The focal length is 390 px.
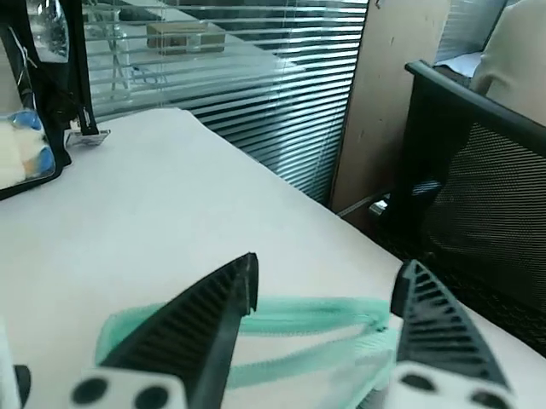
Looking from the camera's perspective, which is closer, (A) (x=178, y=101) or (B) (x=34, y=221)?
(B) (x=34, y=221)

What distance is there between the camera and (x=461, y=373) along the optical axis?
77 mm

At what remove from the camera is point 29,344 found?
0.32m

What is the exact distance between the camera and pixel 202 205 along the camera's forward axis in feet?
1.66

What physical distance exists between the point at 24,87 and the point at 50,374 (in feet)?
0.91

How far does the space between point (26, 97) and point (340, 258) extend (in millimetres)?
386

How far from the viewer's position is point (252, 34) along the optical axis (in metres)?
0.74

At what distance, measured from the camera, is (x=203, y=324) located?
99 millimetres

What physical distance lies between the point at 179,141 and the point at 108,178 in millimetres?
137

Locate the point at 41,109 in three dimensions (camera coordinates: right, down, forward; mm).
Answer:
(-241, -96, 411)

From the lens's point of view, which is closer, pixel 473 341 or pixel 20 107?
pixel 473 341

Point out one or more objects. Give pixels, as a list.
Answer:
- black mesh chair [486,188]
- teal zip pouch [307,319]

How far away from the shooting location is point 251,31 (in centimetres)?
73.5

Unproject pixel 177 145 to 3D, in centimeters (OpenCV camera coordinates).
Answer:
(-14.5, -8.6, 60.8)

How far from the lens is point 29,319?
338mm

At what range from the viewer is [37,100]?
408 mm

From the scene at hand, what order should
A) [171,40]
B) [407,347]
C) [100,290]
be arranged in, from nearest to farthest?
[407,347] < [100,290] < [171,40]

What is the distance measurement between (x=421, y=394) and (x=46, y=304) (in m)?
0.37
